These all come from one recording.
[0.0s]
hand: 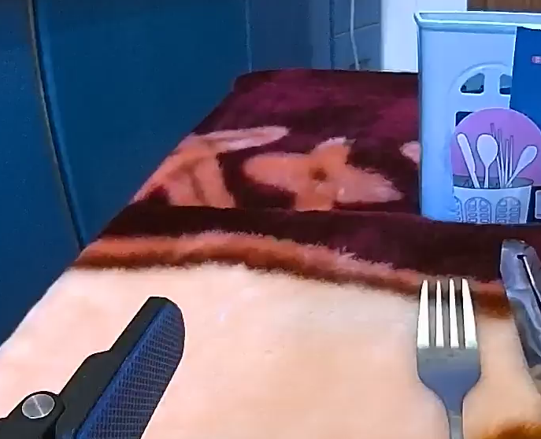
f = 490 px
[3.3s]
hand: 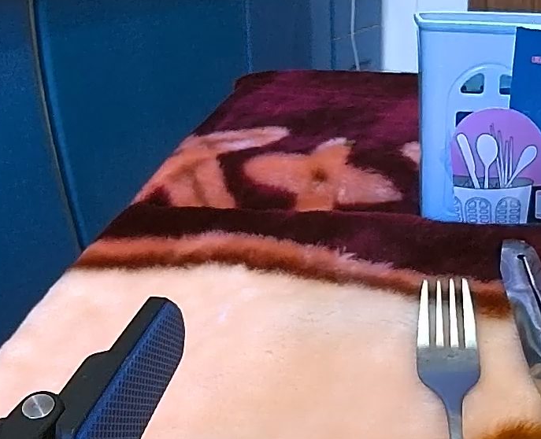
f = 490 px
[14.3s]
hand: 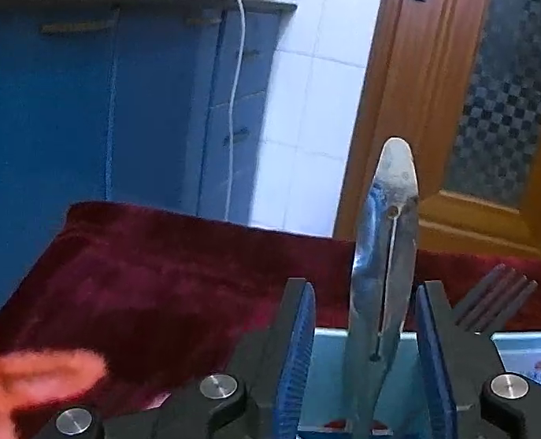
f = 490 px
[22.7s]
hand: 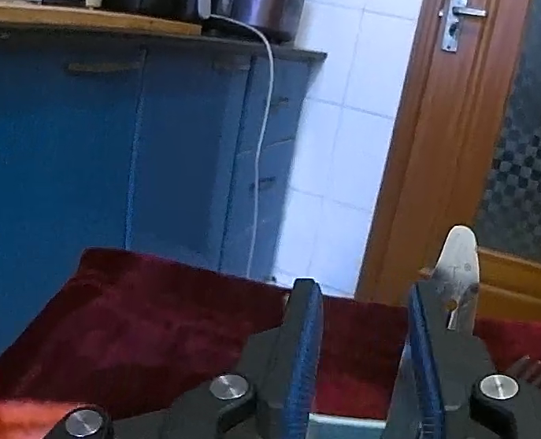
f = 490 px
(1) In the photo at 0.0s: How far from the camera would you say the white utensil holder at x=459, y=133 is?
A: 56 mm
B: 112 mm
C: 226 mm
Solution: C
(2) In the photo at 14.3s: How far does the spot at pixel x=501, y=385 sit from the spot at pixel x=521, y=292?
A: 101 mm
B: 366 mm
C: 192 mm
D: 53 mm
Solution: A
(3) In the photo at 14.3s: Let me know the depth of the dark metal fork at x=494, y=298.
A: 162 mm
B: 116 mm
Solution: A
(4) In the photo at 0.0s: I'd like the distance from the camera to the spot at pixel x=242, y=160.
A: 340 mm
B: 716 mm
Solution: A
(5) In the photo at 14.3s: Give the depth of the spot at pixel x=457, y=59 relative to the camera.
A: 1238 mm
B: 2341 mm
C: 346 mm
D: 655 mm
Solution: A
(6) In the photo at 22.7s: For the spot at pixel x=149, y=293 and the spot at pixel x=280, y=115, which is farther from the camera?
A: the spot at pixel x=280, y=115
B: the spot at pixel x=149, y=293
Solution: A
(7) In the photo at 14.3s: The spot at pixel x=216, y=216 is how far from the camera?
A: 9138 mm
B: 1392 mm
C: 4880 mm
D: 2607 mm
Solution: B
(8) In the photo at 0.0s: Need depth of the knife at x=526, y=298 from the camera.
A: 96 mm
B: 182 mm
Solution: B
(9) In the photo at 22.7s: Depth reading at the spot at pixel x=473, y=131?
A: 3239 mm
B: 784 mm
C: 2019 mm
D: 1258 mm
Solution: D
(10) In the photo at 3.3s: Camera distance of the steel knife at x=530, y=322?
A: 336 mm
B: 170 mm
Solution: B
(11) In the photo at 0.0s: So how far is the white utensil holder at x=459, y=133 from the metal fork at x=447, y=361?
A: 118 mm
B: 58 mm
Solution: A
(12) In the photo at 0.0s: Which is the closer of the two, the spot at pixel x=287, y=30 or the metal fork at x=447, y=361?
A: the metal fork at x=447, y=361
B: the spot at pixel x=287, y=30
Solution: A
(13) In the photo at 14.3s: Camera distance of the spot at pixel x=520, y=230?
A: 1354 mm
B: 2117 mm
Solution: A
